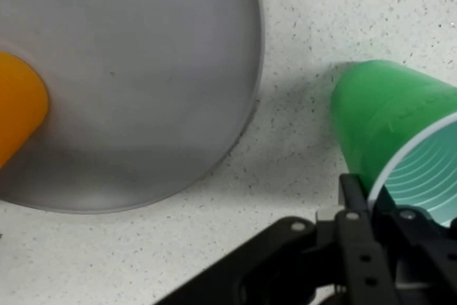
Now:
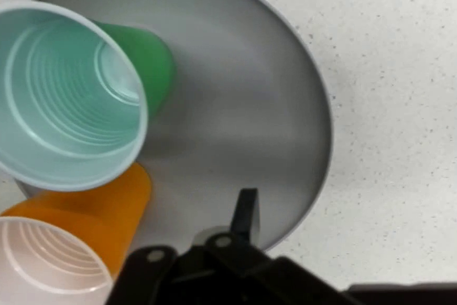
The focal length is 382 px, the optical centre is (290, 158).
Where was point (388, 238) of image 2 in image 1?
hidden
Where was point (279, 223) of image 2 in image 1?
[213, 142]
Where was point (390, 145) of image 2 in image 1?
[345, 25]
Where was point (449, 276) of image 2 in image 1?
hidden
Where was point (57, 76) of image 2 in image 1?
out of view
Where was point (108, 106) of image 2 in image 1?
out of view
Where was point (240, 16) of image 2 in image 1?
out of view
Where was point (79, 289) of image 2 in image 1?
out of view
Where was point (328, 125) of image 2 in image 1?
out of view
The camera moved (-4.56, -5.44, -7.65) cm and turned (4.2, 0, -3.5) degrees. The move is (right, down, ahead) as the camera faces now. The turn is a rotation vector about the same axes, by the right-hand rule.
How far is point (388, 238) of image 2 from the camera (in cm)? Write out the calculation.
Same point in image 1: hidden, so can't triangulate
Depth: about 37.1 cm
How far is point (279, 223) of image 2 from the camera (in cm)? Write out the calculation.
Same point in image 1: (213, 142)
Lens distortion: small
Corrected for the turn = (213, 142) rotated by (-4.2, 0, 3.5) degrees = (213, 165)
Disparity in x = 213 - 279 = -66 px
Pixels from centre = 213 - 290 = -77 px
Depth = (focal length * move right - pixels from centre * move ahead) / disparity = (382 * (-4.56) - (-77) * (-7.65)) / (-66) = (-1741.92 - 589.05) / (-66) = -2330.97 / (-66) = 35.3 cm
